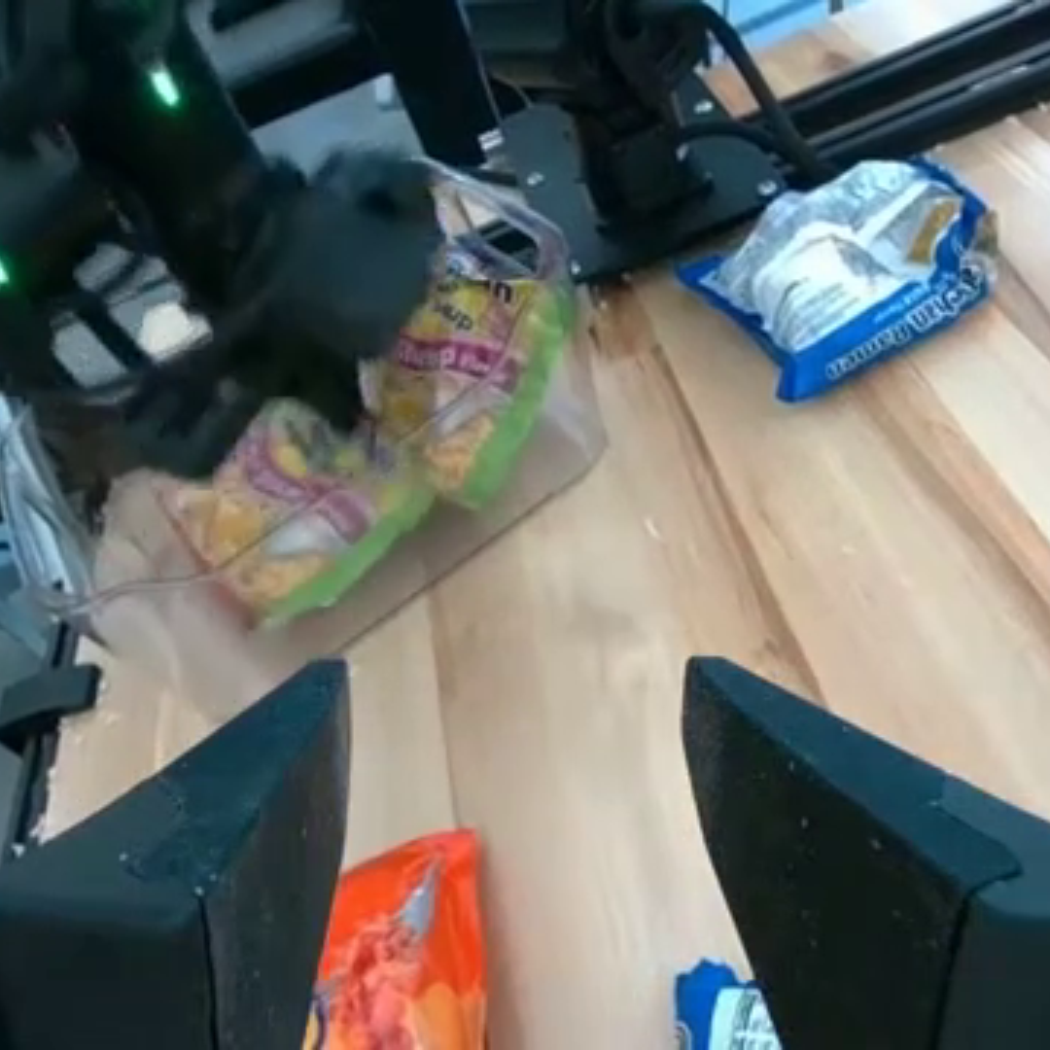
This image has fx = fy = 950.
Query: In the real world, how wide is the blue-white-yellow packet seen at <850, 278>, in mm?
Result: 108 millimetres
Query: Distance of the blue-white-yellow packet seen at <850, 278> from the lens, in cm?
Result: 40.4 centimetres
